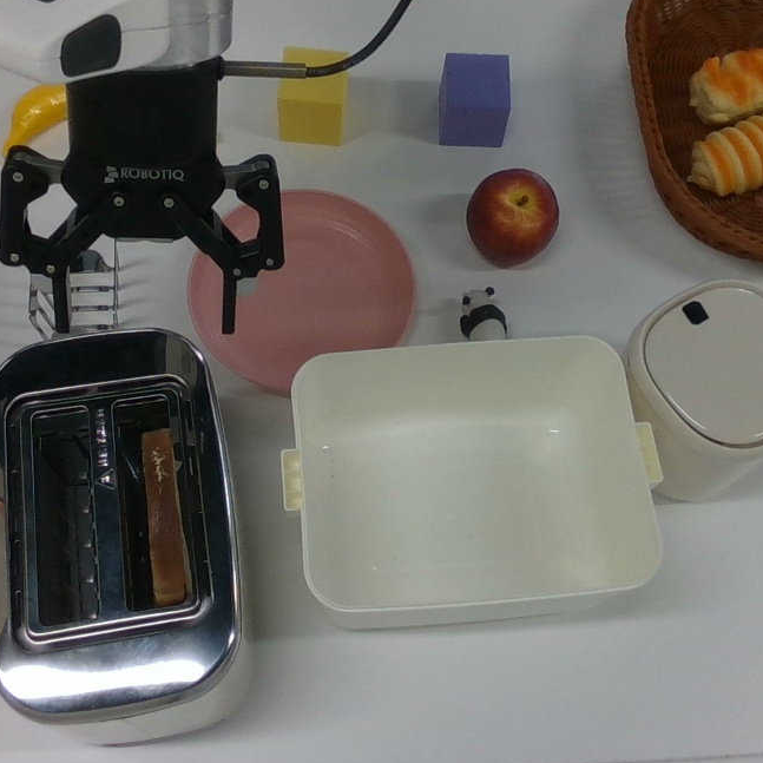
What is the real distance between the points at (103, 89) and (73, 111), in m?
0.028
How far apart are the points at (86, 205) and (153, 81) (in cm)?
8.8
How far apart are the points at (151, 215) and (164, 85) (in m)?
0.085
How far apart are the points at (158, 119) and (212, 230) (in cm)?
8.0
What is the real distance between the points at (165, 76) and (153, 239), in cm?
10.1
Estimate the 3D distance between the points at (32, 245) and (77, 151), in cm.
7.0
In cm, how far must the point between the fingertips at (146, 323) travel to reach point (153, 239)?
6.0
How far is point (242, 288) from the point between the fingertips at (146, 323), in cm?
6.1
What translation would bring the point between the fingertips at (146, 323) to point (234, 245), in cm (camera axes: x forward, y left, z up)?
-1.4, -5.2, 4.4
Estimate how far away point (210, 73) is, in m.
0.508
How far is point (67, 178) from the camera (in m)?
0.538
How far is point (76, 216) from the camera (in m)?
0.569
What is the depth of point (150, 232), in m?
0.561
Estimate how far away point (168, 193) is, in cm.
54.2
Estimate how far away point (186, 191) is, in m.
0.550
